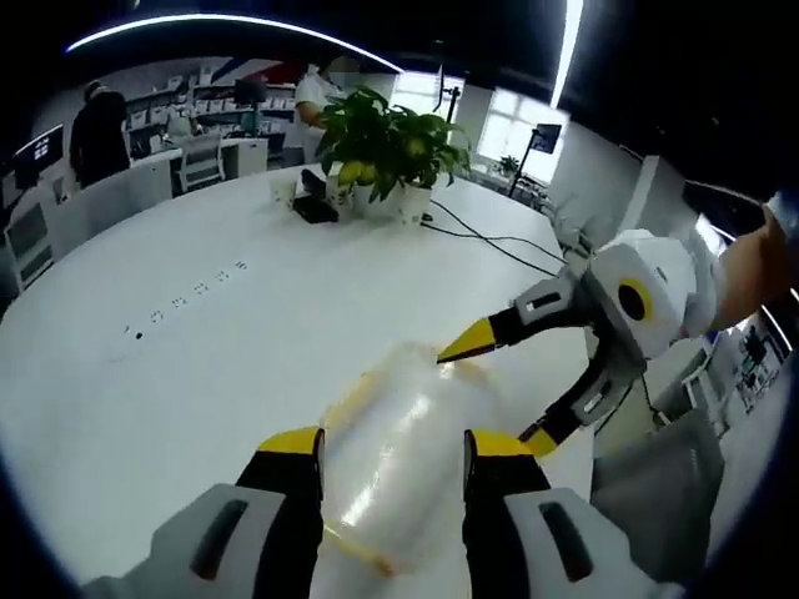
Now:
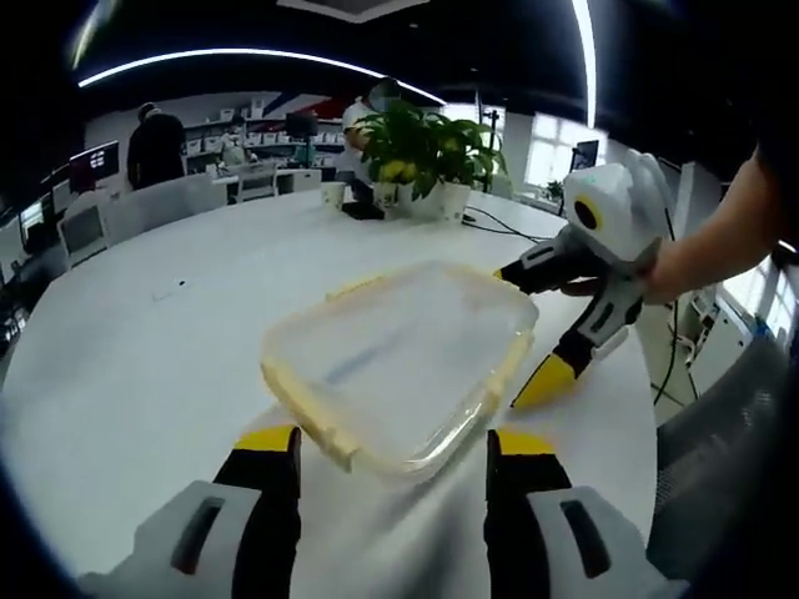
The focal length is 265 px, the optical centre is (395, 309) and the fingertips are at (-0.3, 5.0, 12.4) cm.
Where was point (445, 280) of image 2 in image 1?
[421, 363]
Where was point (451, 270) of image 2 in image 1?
[427, 353]
